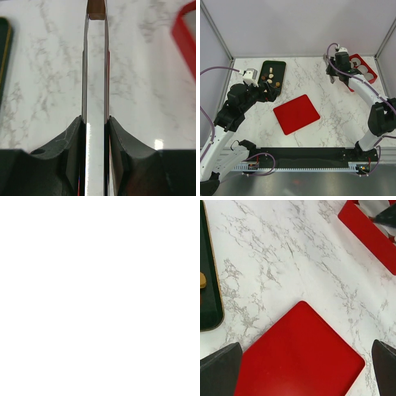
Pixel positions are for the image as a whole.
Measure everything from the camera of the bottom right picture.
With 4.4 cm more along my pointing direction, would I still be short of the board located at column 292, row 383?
yep
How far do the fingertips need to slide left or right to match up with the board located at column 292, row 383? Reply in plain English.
To be in line with the board located at column 292, row 383, the fingertips should slide 2.6 cm left.
